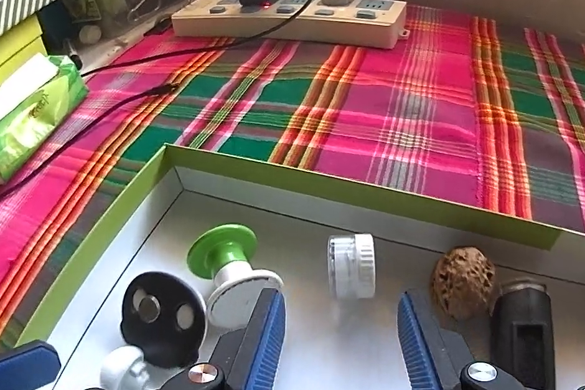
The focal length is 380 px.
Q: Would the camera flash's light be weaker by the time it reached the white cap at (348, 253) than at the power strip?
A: no
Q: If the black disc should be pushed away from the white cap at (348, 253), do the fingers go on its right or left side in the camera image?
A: right
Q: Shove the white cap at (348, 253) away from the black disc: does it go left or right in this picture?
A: right
